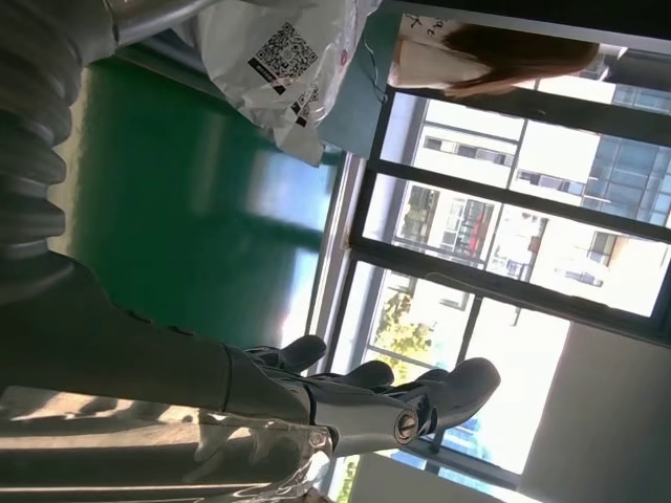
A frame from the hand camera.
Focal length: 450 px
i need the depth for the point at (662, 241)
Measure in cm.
Roughly 234.3 cm.
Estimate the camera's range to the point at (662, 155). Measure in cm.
About 233.6 cm.
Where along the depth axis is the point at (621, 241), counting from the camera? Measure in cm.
244.3 cm from the camera.
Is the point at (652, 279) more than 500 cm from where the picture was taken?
No.
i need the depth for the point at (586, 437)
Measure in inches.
I'd estimate 95.3 in.
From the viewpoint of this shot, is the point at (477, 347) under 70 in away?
No.
